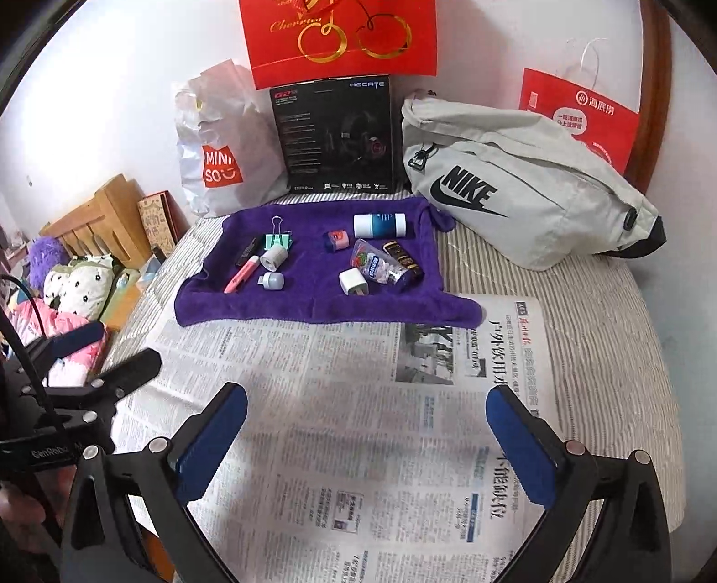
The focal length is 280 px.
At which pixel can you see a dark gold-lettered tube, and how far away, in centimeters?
(403, 259), 37.2 centimeters

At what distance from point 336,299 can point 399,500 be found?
0.216 m

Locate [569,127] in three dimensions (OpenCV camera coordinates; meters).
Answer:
(0.354, -0.287, 0.313)

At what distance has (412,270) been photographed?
358mm

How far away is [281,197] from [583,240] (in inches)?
21.88

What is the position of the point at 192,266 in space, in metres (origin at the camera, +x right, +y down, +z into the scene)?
(-0.302, -0.048, 0.446)

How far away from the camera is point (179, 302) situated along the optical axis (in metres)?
0.342

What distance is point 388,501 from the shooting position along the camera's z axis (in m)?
0.192

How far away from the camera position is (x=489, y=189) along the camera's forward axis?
1.127ft

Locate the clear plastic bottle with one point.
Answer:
(377,267)

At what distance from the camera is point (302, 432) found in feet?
0.787

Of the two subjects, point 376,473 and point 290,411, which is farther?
point 290,411

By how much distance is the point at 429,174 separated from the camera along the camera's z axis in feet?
1.420

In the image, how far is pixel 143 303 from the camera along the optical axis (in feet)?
1.312

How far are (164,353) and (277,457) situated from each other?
23.1 cm

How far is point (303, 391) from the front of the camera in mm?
277

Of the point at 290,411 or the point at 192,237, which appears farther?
the point at 192,237

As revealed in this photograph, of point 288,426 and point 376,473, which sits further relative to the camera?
point 288,426

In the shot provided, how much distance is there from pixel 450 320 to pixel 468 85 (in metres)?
0.446
